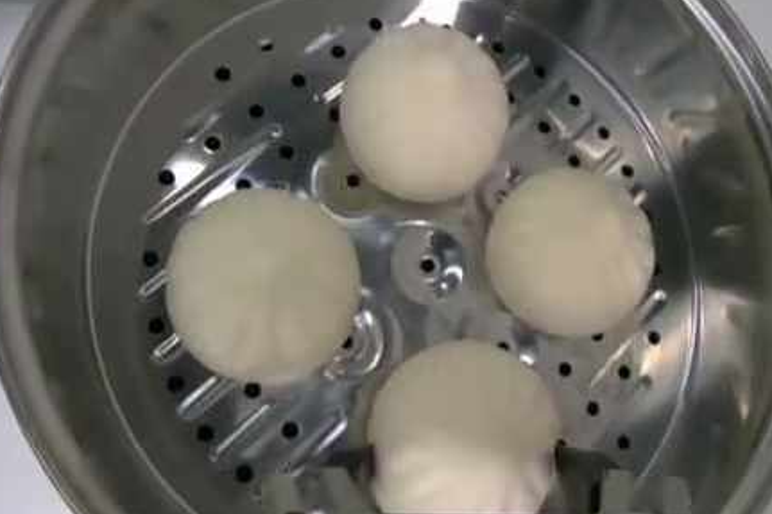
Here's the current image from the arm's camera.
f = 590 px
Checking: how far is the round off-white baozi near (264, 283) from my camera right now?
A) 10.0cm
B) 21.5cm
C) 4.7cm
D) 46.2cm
B
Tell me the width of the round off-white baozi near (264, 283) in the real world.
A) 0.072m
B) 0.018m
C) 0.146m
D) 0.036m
A
